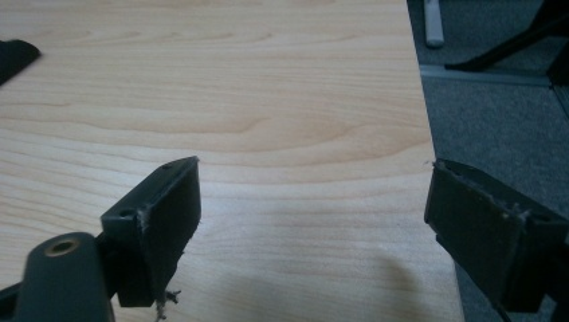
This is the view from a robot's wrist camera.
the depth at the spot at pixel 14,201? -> about 14.7 cm
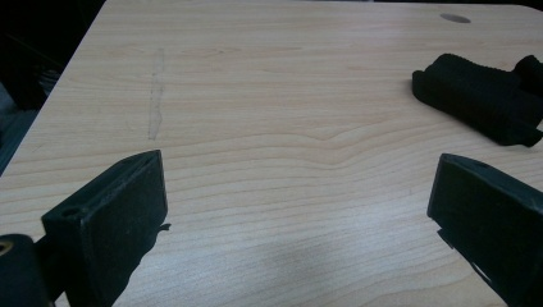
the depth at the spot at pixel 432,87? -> about 24.6 cm
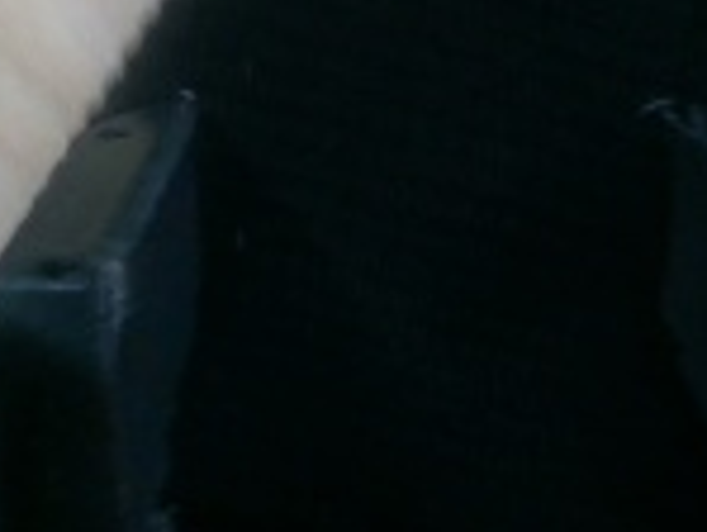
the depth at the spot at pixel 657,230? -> about 9.6 cm
